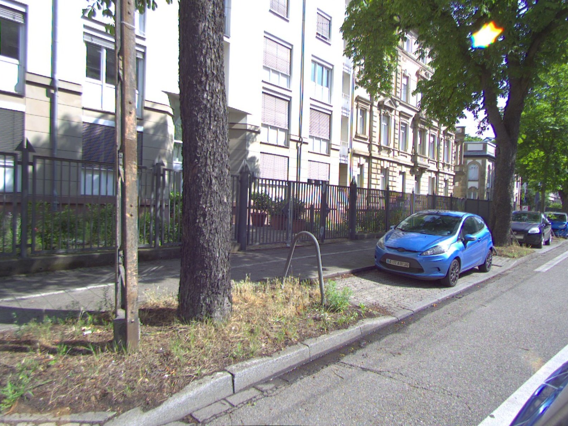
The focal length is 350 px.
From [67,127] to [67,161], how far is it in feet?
3.54

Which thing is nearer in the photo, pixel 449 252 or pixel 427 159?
pixel 449 252

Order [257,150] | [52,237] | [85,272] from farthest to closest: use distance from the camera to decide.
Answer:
1. [257,150]
2. [52,237]
3. [85,272]

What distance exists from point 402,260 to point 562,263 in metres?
6.54

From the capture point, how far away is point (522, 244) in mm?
13362

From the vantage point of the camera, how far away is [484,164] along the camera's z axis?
45.6 meters

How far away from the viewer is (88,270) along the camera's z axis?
20.8 feet

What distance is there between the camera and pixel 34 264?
19.7 ft

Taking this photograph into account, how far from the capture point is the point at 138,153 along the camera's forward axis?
3.07 metres

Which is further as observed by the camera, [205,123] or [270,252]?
[270,252]

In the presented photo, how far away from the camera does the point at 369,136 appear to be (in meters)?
24.9

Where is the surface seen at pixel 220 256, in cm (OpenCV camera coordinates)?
(-151, 100, 838)

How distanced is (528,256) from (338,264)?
7.13m

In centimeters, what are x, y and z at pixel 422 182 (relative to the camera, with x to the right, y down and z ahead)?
(1228, -259, 3171)

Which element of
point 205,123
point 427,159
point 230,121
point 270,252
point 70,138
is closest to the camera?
point 205,123

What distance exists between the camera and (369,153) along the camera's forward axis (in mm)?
24901

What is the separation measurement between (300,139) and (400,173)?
12688 mm

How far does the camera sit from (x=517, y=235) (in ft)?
43.8

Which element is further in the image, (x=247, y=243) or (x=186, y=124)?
(x=247, y=243)

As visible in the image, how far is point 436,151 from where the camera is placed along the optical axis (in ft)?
111

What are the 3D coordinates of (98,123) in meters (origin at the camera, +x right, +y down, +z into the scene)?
(-6.59, -3.04, 12.22)

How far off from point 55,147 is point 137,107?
10.2 metres

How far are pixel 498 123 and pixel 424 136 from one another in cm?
2070
